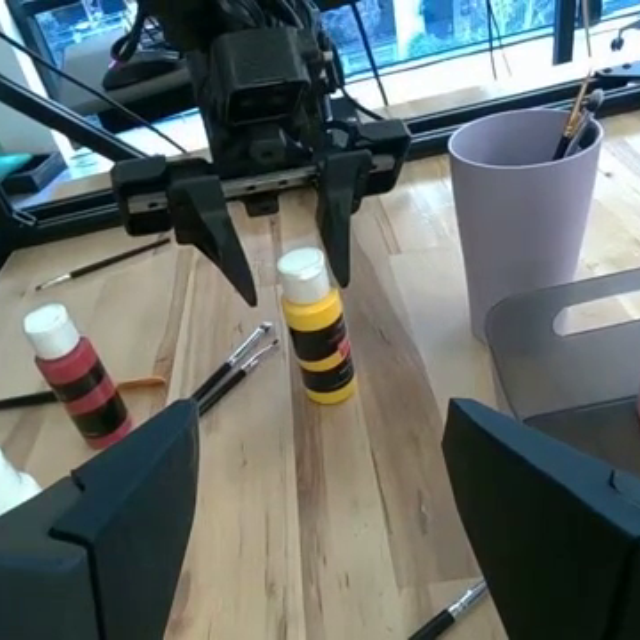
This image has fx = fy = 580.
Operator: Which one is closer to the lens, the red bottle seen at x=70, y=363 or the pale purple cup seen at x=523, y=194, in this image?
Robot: Going with the pale purple cup.
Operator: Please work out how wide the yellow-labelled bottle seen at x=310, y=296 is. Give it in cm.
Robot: About 3 cm, judging by the image.
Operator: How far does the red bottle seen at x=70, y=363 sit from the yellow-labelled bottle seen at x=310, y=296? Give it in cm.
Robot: Around 14 cm, point to point.
